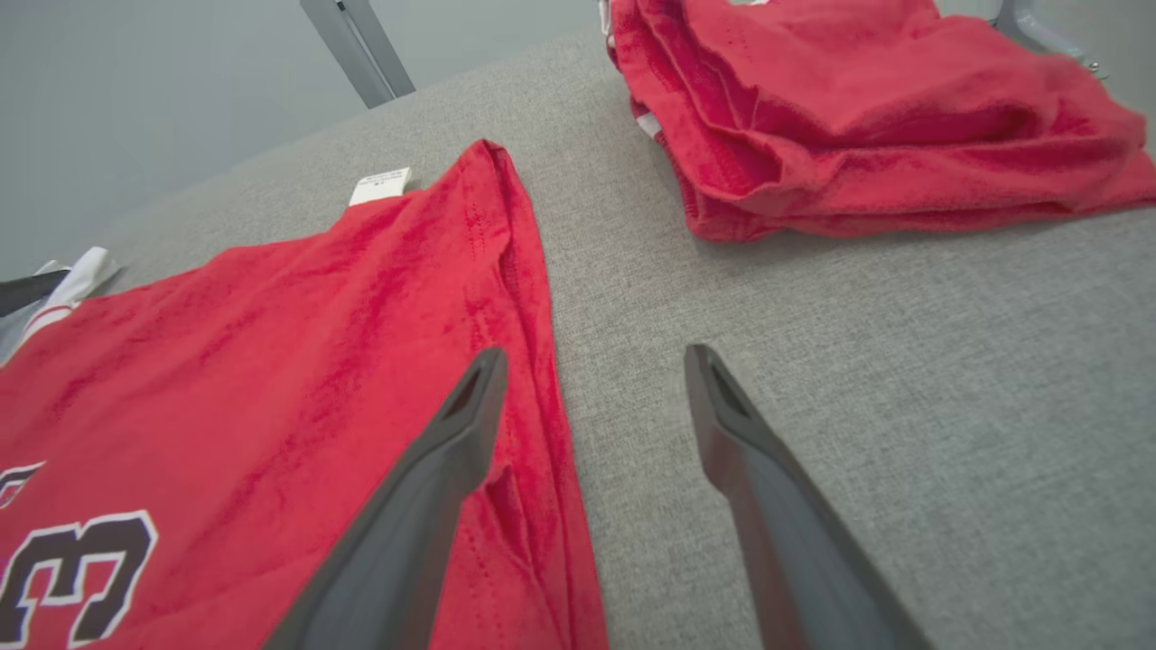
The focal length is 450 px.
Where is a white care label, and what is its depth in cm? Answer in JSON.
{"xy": [383, 186], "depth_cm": 22.3}
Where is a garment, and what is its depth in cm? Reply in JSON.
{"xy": [206, 436], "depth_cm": 16.4}
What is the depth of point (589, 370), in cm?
14.9
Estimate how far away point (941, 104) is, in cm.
12.7
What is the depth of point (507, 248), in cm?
18.2
